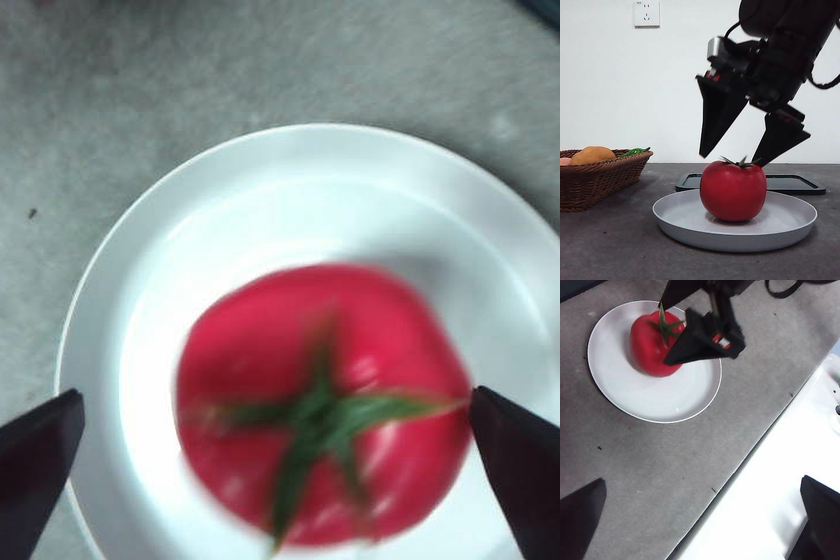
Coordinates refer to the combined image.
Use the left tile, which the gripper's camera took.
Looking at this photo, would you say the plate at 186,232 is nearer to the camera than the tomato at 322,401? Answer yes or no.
no
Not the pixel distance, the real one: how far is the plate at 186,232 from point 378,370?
10.4 cm
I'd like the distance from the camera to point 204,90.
20.6 cm
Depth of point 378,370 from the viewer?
12.3 cm
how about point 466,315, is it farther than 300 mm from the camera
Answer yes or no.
no
